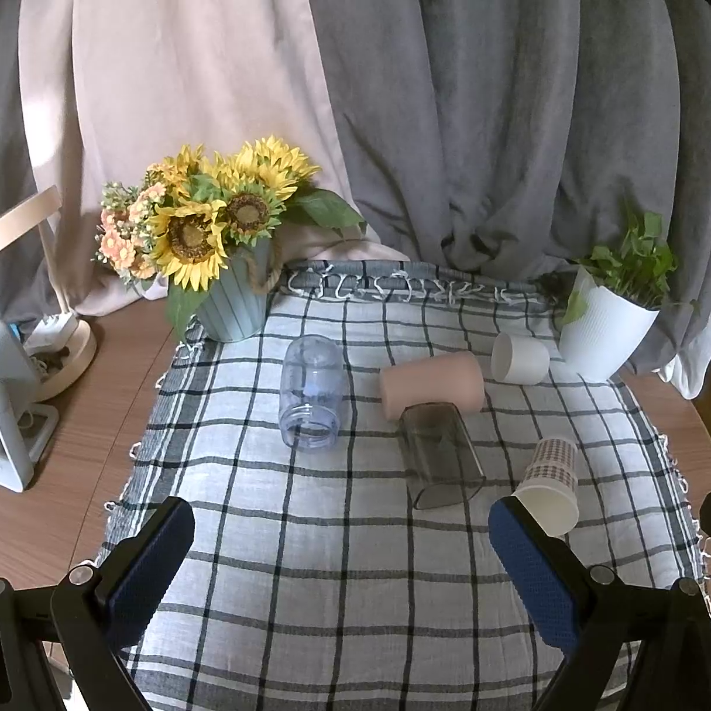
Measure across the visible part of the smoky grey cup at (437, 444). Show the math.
Physical size: about 10.8 cm
Endpoints: (427, 403), (453, 505)
Size in the image = sqrt((453 - 427)^2 + (505 - 403)^2) = 105 px
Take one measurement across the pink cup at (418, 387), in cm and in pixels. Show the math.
Physical size: about 11.5 cm
Endpoints: (379, 392), (483, 380)
Size in the image = sqrt((483 - 379)^2 + (392 - 380)^2) = 105 px
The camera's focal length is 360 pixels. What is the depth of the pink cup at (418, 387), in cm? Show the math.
Depth = focal length * physical size / size in the image = 360 * 11.5 / 105 = 39.4 cm
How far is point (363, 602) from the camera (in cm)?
28.1
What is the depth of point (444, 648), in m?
0.25
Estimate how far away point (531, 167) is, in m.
0.36
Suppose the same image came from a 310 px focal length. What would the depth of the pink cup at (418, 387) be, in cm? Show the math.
Depth = focal length * physical size / size in the image = 310 * 11.5 / 105 = 34.0 cm
